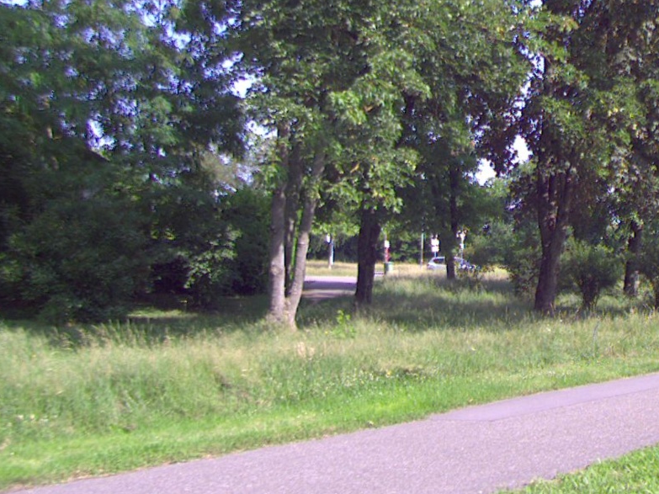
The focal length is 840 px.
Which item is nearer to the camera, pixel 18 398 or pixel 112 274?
pixel 18 398

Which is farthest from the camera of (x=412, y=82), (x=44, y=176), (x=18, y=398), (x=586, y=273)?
(x=586, y=273)

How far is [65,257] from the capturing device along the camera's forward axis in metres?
17.0

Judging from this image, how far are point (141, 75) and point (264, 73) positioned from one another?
1248cm

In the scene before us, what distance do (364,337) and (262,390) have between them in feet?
9.95

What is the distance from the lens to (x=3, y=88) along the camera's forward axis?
48.9 ft

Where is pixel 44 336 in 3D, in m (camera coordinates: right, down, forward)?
(-4.57, 1.41, 14.48)

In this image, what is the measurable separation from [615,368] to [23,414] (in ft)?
23.8

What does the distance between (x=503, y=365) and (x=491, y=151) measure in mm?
9274

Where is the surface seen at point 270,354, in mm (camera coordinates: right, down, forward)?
(-624, 1155, 9454)

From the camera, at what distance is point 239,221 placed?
2369 centimetres

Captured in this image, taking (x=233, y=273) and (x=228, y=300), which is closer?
(x=233, y=273)

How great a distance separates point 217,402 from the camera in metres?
8.19

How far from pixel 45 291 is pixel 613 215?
16328 millimetres

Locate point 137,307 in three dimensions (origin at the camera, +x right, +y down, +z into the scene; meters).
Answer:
(-4.46, 1.40, 20.81)

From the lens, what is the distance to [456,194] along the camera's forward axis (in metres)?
33.0

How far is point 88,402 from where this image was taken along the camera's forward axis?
7.81 m

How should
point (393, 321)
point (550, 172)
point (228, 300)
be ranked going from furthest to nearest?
point (228, 300) → point (550, 172) → point (393, 321)

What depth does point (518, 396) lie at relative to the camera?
8916 mm

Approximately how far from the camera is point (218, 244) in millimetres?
20656

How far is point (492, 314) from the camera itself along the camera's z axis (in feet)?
60.6

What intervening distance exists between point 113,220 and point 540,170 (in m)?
8.86

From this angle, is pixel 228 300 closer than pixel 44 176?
No
